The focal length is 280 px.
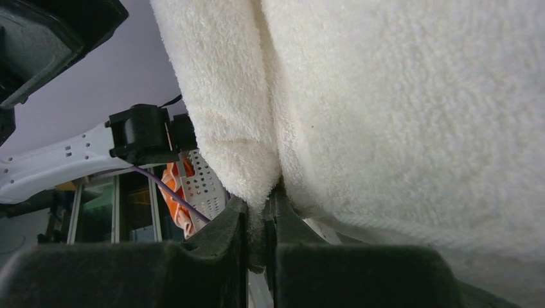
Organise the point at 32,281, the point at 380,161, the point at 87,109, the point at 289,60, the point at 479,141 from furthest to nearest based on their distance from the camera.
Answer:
the point at 87,109, the point at 289,60, the point at 380,161, the point at 479,141, the point at 32,281

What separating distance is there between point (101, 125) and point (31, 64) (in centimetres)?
31.4

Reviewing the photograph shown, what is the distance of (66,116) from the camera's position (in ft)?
2.105

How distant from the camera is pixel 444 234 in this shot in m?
0.084

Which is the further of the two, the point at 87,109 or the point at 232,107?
the point at 87,109

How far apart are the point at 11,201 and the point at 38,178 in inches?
2.67

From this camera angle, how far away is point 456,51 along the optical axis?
0.066 m

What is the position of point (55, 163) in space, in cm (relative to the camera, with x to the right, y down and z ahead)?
(-31.6, 1.1, 39.7)

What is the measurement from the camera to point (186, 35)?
12.7 cm

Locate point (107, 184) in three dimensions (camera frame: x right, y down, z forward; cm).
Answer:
(-169.1, 28.8, 278.8)

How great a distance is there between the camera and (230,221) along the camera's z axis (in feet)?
0.305

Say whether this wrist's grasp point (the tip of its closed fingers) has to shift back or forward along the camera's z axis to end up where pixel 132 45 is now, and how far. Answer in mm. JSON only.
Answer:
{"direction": "forward", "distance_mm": 444}

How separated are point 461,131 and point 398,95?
0.82 inches

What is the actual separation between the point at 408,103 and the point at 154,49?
657 mm

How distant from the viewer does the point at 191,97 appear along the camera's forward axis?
5.22 inches

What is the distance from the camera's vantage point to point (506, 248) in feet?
0.231

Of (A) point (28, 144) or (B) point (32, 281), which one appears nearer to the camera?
(B) point (32, 281)

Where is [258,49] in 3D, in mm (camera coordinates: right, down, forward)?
(-8, -51, 133)

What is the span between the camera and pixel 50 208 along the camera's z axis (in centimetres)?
273.0

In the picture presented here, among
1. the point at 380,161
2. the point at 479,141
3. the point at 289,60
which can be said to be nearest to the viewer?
the point at 479,141

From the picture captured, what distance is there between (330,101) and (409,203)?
0.048 metres

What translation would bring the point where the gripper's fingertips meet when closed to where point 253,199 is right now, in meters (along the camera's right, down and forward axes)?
(-0.002, 0.000, -0.033)

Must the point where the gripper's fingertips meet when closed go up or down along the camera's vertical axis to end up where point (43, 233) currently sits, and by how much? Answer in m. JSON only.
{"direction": "down", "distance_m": 0.720}

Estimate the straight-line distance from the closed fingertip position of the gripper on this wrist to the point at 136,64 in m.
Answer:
0.608

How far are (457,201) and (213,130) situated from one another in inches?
3.91

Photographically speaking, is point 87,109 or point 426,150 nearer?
point 426,150

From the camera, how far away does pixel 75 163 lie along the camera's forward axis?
39.7cm
